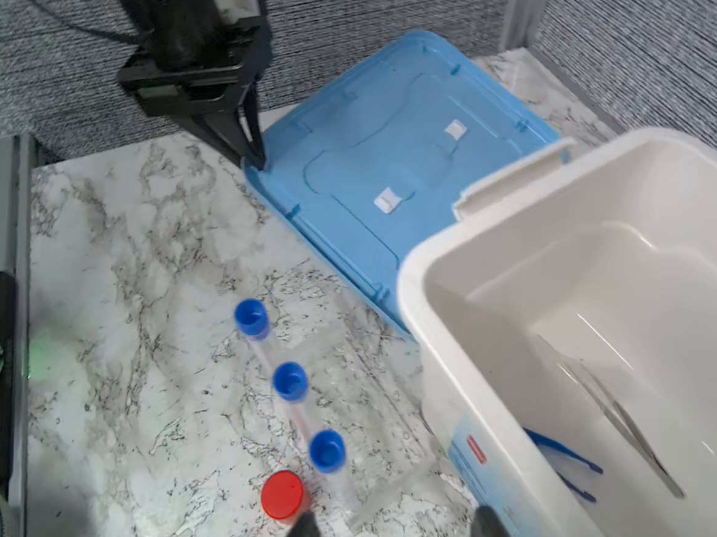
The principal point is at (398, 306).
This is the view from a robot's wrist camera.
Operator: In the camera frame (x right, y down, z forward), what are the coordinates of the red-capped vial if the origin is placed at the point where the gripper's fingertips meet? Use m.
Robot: (-0.069, 0.074, 0.185)
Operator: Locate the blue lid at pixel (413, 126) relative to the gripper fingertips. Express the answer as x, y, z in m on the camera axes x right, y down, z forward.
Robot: (0.027, -0.206, 0.303)
